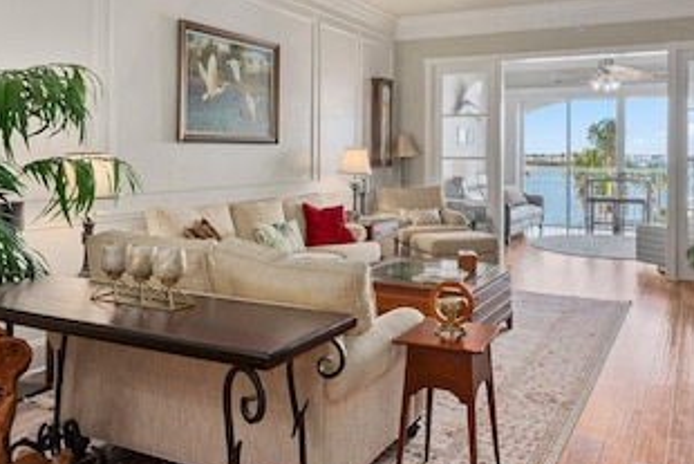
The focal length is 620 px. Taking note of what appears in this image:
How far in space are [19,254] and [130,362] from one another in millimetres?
712

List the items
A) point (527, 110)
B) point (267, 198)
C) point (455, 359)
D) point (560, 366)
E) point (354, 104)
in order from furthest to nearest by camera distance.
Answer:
point (527, 110) > point (354, 104) > point (267, 198) > point (560, 366) > point (455, 359)

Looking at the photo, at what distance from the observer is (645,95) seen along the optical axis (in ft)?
29.1

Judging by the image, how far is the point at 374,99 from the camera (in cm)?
690

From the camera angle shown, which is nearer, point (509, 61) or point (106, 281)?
point (106, 281)

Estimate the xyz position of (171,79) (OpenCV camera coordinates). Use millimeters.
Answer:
(-1235, -1108, 4513)

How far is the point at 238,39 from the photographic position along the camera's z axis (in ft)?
16.3

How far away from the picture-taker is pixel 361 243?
5.48m

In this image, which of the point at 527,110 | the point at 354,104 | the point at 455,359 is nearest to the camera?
the point at 455,359

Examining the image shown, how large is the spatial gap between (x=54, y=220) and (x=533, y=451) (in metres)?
2.87

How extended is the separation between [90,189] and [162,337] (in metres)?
1.09

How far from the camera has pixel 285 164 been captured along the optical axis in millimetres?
5691

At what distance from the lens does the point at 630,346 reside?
4.06 m

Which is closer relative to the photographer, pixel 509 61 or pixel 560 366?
pixel 560 366

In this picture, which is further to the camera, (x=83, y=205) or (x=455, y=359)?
(x=83, y=205)

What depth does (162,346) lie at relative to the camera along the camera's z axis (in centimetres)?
184

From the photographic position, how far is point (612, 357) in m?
3.85

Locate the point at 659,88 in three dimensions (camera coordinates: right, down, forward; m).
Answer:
(4.66, -2.12, 8.58)

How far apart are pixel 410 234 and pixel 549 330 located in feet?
6.23

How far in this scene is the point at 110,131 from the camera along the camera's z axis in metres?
4.13

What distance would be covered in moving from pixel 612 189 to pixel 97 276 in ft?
27.4

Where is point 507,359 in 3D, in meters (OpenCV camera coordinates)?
(1.00, 0.77, 3.84)

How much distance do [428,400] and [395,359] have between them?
208mm
